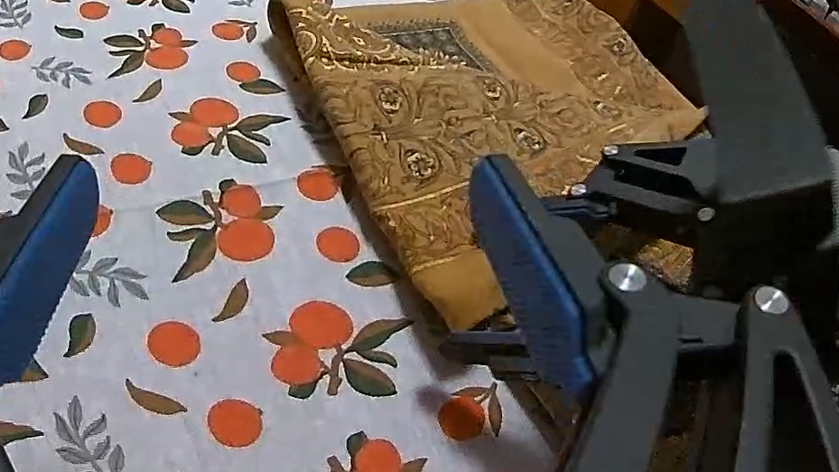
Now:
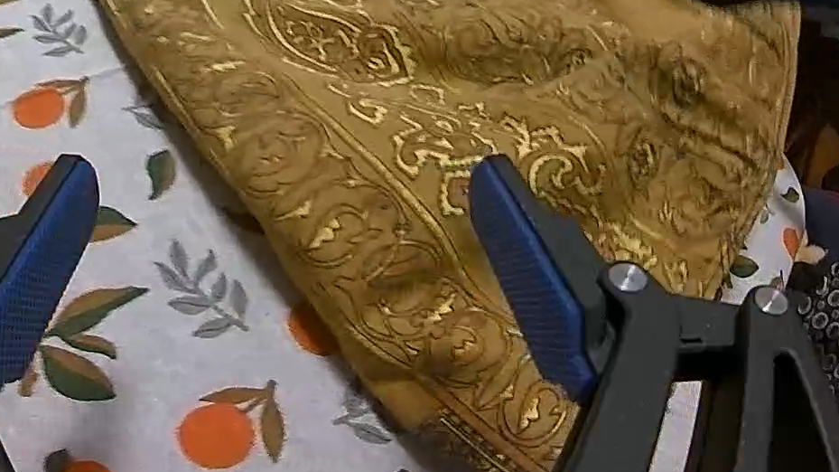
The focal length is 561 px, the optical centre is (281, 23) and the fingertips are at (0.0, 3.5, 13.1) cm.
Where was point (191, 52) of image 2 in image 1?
[411, 163]
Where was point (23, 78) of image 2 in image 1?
[299, 159]
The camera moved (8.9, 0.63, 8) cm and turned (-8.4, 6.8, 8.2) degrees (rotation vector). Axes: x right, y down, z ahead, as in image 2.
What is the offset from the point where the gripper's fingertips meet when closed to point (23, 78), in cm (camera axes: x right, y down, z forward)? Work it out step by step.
Same point in image 1: (299, 159)
Lens distortion: too large to triangulate
Depth ≈ 21.3 cm
Right of the camera ≈ -10.6 cm
Down from the camera ≈ 2.3 cm
From the fingertips = (right, down, depth) − fingertips = (-10.6, 2.3, 21.3) − (0.0, 3.5, 13.1) = (-10.6, -1.2, 8.2) cm
Between the fingers? no
